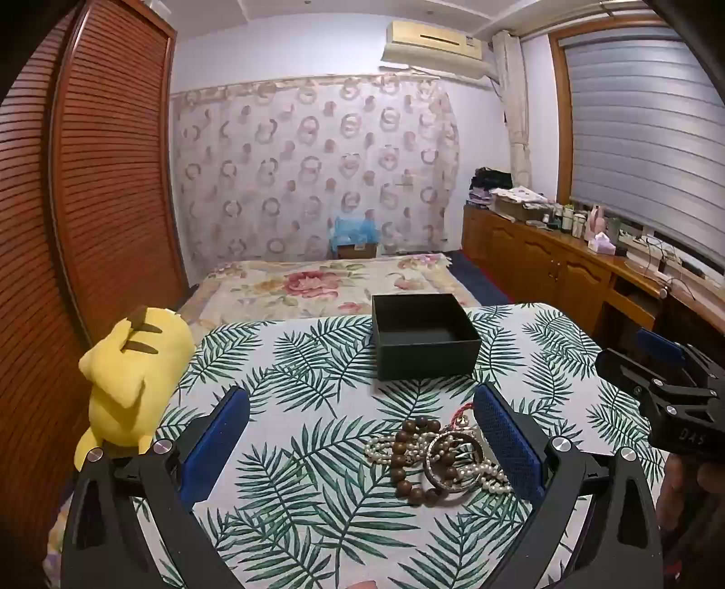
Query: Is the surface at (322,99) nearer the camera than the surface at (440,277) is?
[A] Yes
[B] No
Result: B
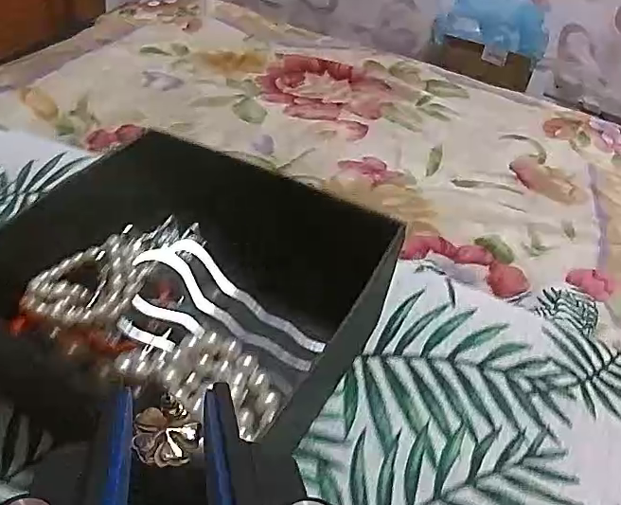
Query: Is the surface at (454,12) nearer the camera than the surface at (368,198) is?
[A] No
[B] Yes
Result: A
